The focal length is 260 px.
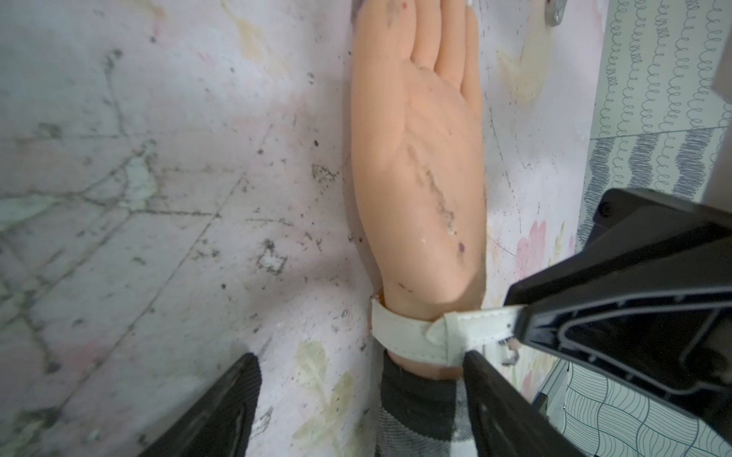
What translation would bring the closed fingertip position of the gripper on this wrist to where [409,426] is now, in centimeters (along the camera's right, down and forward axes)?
(1.9, 2.5, 0.5)

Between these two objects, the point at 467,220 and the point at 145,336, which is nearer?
the point at 145,336

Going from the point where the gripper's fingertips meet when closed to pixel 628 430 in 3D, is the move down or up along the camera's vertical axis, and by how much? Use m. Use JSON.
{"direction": "down", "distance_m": 0.323}

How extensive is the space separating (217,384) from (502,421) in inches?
3.27

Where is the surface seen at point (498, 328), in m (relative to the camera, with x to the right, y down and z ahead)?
(0.050, 0.036, 0.093)

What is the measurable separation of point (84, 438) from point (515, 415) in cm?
11.3

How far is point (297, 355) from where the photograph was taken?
0.108 m

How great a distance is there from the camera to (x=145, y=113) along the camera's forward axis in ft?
0.224

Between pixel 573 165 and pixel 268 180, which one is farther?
pixel 573 165

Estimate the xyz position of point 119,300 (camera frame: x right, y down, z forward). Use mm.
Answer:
(-65, 20, 69)

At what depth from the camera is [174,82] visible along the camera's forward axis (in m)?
0.071

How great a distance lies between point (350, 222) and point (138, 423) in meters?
0.093

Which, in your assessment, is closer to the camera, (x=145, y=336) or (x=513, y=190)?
(x=145, y=336)

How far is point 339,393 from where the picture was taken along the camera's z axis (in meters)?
0.126

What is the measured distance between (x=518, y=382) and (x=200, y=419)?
38.3 centimetres

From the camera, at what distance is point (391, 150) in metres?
0.089

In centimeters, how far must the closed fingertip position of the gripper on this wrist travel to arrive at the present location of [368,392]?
5.8

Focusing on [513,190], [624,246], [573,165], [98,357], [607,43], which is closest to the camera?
[98,357]

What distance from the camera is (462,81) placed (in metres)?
0.122

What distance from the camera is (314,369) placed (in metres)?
0.115

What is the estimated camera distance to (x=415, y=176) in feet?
0.298

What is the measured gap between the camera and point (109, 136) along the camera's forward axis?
0.064 m

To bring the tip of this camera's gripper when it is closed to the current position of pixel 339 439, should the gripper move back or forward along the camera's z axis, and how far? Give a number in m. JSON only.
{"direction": "forward", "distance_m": 0.035}

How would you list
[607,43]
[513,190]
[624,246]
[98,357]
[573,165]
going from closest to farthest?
[98,357] < [624,246] < [513,190] < [573,165] < [607,43]

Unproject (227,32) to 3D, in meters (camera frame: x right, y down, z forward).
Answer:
(-0.041, -0.054, 0.078)

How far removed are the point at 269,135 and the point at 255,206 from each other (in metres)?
0.024
